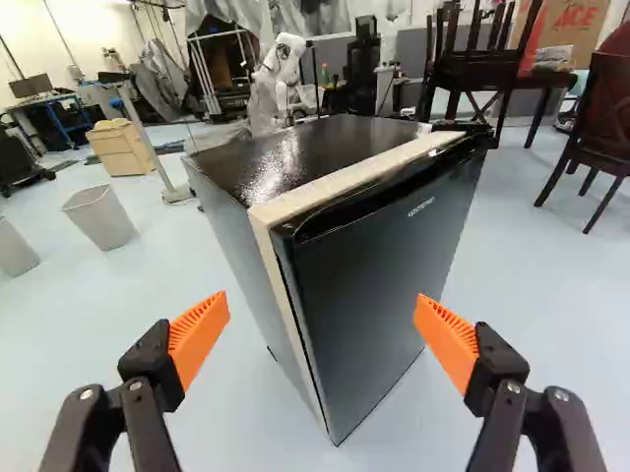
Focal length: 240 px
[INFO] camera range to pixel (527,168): 212.1 centimetres
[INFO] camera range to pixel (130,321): 112.6 centimetres
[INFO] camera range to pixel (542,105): 228.5 centimetres
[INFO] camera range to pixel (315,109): 229.0 centimetres
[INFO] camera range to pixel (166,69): 534.4 centimetres
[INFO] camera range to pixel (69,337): 107.6 centimetres
